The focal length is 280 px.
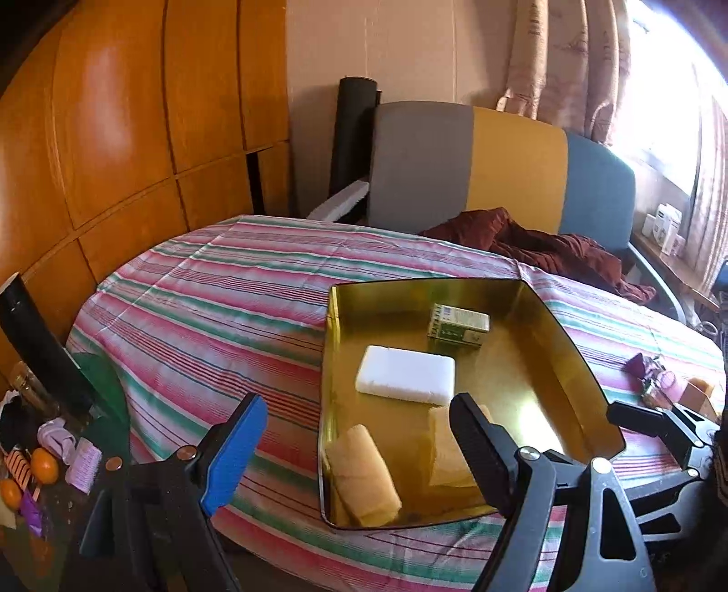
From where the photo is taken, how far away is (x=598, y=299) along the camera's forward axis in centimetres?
40.9

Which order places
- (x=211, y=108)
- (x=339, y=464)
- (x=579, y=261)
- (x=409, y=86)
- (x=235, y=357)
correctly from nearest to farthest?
(x=339, y=464), (x=235, y=357), (x=579, y=261), (x=211, y=108), (x=409, y=86)

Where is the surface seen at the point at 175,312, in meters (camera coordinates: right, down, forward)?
(-0.303, -0.010, 0.397)

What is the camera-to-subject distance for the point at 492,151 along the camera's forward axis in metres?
0.793

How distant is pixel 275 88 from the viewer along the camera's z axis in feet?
3.082

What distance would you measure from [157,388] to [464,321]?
39.0 centimetres

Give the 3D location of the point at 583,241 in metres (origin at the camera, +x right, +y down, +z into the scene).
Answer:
(0.596, -0.204, 0.542)

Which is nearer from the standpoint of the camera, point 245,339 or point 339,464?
point 339,464

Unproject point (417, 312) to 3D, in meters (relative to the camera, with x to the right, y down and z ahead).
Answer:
(0.081, -0.008, 0.377)

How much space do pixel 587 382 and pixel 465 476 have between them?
0.177 metres

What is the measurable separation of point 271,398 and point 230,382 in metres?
0.057

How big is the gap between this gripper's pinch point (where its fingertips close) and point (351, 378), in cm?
17.1

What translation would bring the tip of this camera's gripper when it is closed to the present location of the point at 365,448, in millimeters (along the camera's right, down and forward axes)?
(5, 55, 48)

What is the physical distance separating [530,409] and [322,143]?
1.412 metres

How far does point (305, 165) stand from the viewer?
4.273 feet

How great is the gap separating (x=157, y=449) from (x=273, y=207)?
1.215m

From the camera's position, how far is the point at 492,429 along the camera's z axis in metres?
0.083

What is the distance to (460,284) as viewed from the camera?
1.164ft

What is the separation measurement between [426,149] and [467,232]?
1.630 feet

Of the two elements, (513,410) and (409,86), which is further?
(409,86)

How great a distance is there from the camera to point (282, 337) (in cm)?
35.2

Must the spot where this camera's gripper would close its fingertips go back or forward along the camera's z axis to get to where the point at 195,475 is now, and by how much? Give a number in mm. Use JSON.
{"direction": "back", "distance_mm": 67}

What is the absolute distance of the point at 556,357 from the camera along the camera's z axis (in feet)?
0.912

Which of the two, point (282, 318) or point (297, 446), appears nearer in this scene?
point (297, 446)

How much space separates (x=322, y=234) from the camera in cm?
58.6

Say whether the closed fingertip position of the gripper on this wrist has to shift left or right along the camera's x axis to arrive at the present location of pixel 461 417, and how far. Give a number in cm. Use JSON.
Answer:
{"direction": "right", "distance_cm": 4.1}

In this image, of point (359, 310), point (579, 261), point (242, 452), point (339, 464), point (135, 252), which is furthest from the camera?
point (135, 252)
